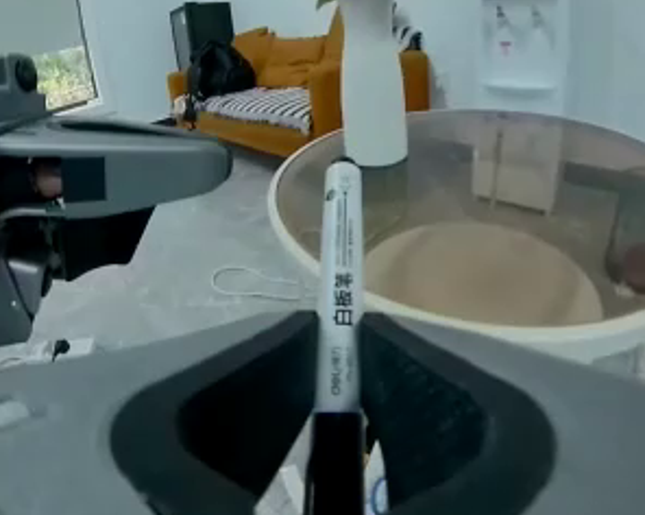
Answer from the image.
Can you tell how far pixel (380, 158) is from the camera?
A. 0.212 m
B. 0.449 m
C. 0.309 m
B.
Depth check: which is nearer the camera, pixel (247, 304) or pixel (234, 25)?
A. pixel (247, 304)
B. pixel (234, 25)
A.
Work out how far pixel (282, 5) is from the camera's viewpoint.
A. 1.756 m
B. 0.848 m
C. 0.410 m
A.
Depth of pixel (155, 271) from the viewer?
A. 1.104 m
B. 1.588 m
A.
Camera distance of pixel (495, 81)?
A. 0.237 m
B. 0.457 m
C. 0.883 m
C.
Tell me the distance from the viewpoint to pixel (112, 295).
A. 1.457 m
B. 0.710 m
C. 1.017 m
C.
